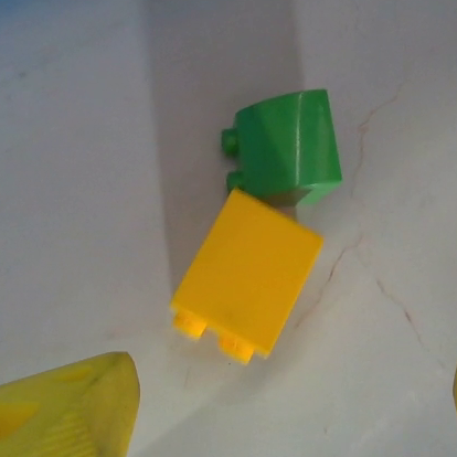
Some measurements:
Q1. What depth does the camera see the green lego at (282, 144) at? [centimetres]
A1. 13.3

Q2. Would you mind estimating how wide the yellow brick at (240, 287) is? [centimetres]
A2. 3.0

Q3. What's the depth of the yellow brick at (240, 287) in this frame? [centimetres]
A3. 12.0

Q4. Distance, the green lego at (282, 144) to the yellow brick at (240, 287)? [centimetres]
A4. 4.5

